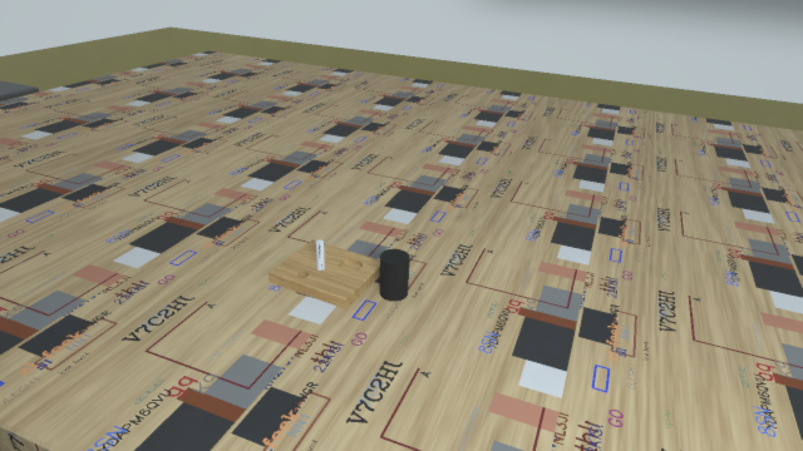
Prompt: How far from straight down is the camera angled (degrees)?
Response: 62

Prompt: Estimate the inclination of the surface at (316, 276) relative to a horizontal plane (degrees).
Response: 1

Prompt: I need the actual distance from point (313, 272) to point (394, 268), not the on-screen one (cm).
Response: 6.6

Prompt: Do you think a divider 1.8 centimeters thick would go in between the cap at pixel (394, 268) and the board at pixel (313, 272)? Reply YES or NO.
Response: NO.

